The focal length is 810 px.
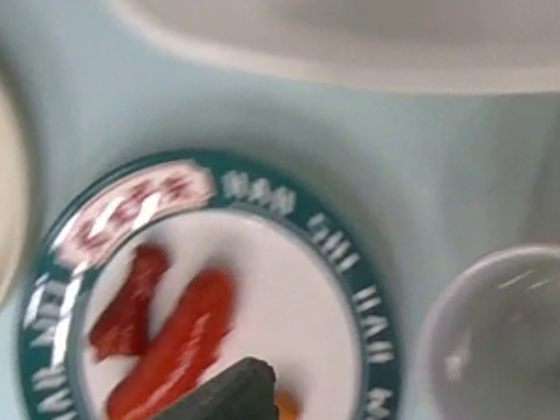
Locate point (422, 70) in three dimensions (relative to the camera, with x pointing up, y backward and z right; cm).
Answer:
(5.0, -29.1, 5.2)

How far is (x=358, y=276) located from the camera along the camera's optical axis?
0.367 m

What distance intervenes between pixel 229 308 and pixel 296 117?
0.316 ft

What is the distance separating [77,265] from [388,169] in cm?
16.4

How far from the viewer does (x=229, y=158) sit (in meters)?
0.386

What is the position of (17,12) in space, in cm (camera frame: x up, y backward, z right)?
(10.1, -46.4, -13.0)

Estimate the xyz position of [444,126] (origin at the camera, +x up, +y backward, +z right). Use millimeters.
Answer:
(39, -368, 76)

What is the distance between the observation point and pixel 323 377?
388 mm

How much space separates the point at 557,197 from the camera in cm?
34.6

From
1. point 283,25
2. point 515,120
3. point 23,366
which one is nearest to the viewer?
point 515,120

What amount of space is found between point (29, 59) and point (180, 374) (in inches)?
7.35

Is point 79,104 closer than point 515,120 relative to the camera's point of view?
No

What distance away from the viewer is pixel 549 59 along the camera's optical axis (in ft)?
0.941

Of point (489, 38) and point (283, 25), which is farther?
point (283, 25)

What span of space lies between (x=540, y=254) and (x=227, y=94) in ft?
0.680

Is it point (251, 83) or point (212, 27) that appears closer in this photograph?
point (212, 27)

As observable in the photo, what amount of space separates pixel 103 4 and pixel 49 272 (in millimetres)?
137

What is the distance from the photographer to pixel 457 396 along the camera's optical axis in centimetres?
27.3

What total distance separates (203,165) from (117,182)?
0.147ft

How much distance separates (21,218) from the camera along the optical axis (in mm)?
445

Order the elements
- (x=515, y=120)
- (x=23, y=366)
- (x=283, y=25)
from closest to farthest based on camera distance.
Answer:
(x=515, y=120) < (x=283, y=25) < (x=23, y=366)

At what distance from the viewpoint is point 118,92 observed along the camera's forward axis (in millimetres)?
439

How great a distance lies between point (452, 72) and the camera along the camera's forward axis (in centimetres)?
28.5
